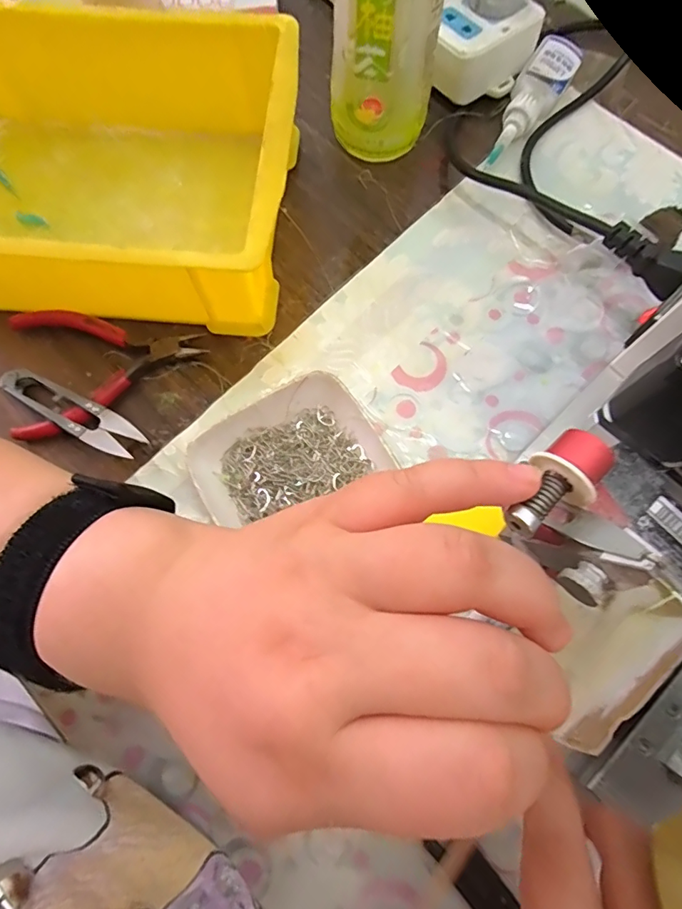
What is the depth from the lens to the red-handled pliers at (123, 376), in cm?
29.5
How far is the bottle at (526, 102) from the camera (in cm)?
34.7
